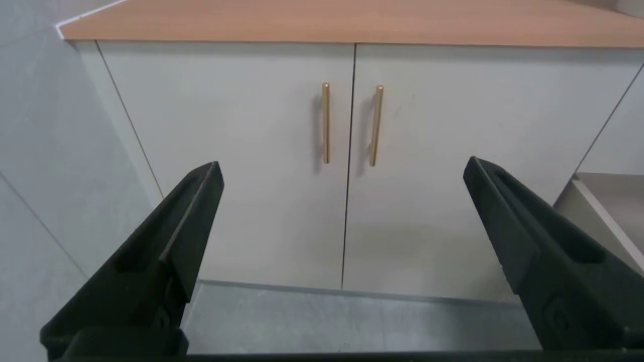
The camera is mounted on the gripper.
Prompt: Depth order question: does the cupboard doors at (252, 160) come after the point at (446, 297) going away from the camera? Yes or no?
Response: no

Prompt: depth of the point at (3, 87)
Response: ~42.7 centimeters

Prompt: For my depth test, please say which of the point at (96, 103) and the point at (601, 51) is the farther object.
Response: the point at (96, 103)

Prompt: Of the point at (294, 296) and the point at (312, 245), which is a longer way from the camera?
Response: the point at (294, 296)

